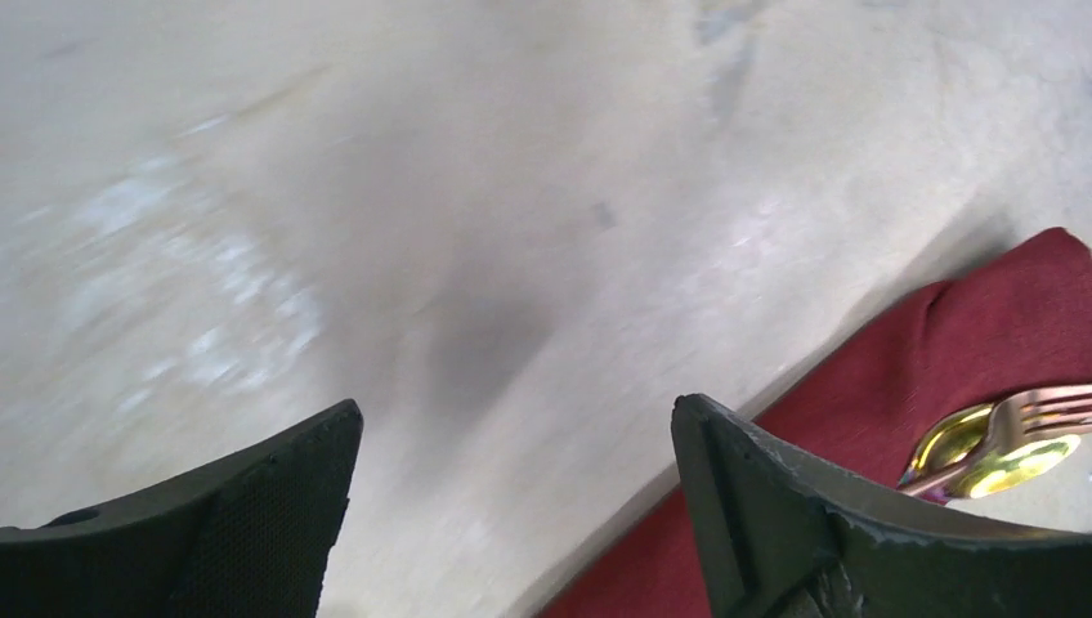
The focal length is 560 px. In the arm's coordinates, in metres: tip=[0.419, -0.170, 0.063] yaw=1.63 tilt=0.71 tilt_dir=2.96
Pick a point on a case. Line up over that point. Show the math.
Case: at (979, 341)
Spot straight below the gripper: (504, 365)
Error right in the picture ≈ 0.182 m
Error up in the picture ≈ 0.006 m
Picture right, in the arm's axes = (cos(yaw), sin(yaw)) = (cos(1.63), sin(1.63)) = (-0.059, 0.998)
Picture up, in the arm's axes = (-sin(yaw), cos(yaw)) = (-0.998, -0.059)
Move = error right * picture right + error up * picture up = 0.182 * (-0.059, 0.998) + 0.006 * (-0.998, -0.059) = (-0.017, 0.181) m
New position = tip + move = (0.419, -0.170) + (-0.017, 0.181) = (0.402, 0.011) m
Length of the move = sqrt((-0.017)^2 + 0.181^2) = 0.182 m
Lined up before the move (within 0.02 m)? 0.182 >= 0.02, so no
